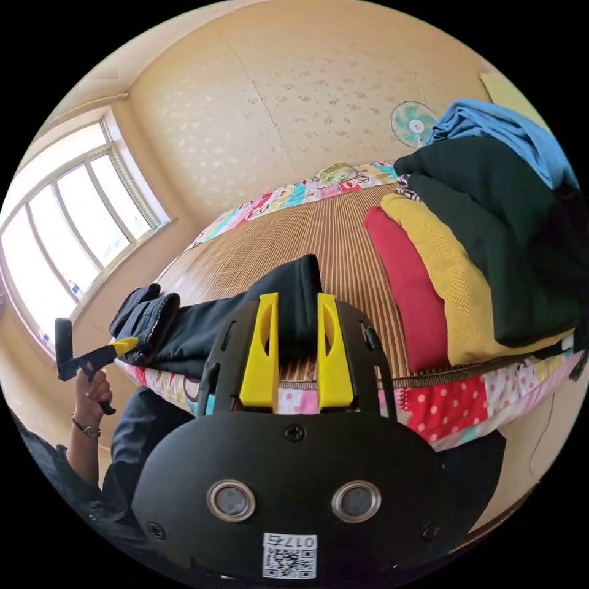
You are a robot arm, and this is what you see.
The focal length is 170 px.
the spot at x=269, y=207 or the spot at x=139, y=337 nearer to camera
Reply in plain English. The spot at x=139, y=337 sits closer.
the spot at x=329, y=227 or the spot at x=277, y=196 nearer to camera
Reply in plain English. The spot at x=329, y=227 sits closer.
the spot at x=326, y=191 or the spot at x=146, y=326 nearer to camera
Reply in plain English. The spot at x=146, y=326 sits closer.
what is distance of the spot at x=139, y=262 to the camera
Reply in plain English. 1.181 meters.
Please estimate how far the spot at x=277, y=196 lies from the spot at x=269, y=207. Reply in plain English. Roughly 0.298 meters in a straight line.
